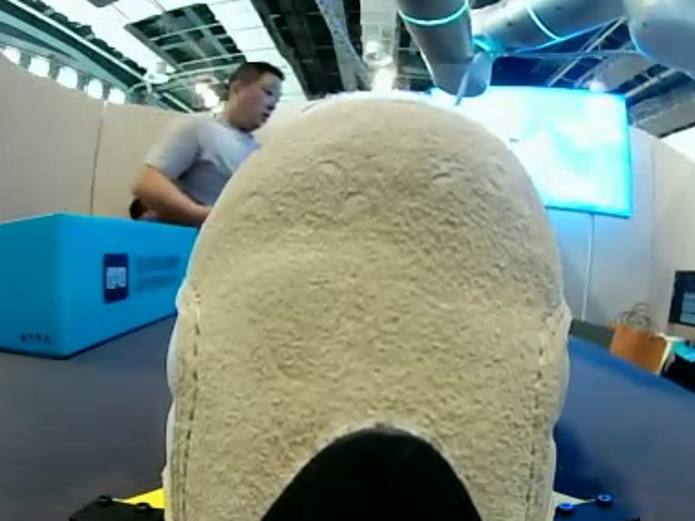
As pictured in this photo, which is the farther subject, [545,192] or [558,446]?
[545,192]

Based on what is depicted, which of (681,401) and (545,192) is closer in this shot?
(681,401)

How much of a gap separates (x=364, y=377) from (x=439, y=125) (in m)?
0.06

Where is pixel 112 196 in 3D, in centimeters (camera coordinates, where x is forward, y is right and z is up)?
(210.6, -146.6, 46.8)

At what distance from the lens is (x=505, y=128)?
1.79 meters

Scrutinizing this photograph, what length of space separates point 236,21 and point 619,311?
14.990ft

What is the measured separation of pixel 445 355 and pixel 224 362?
40 millimetres

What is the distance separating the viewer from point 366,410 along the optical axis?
6.1cm

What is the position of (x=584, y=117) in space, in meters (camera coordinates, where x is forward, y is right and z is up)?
(1.578, 1.146, 0.769)

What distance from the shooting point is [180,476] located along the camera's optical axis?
0.205 ft

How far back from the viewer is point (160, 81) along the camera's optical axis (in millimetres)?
4819

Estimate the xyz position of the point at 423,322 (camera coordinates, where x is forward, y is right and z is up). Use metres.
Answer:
(0.067, 0.014, -0.011)

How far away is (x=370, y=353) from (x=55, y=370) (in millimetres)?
338

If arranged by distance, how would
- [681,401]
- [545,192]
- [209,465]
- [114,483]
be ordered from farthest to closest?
[545,192]
[681,401]
[114,483]
[209,465]

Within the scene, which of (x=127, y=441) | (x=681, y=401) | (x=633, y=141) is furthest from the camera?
(x=633, y=141)

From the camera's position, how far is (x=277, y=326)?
68mm

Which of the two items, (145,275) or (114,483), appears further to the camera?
(145,275)

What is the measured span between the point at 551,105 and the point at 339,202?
2.05m

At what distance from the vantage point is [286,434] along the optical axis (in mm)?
60

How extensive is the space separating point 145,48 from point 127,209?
3.48 m

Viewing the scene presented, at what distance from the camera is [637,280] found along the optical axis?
1903 millimetres

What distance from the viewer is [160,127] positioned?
7.588 ft

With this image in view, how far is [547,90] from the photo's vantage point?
1663 millimetres
